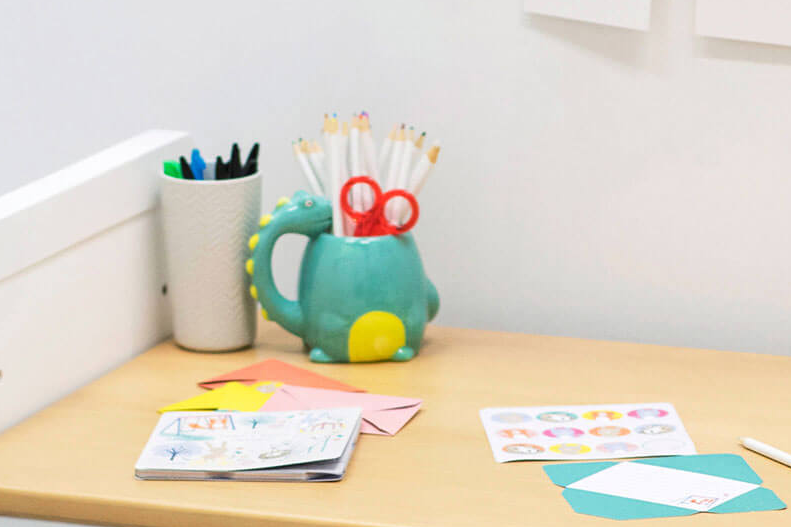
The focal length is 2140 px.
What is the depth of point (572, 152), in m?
1.661
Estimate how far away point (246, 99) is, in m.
1.689
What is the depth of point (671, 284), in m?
1.667
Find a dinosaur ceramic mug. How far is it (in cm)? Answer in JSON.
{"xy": [344, 286], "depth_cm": 150.6}
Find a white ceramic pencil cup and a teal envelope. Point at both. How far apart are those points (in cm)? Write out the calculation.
White ceramic pencil cup: pixel (208, 258), depth ~ 151.9 cm
Teal envelope: pixel (658, 508), depth ~ 127.2 cm
Offset across the image ~ 35.1 cm
Depth offset = 151.9 - 127.2 = 24.7 cm
Straight-line distance = sqrt(offset across the image**2 + depth offset**2) = sqrt(35.1**2 + 24.7**2) = 42.9 cm
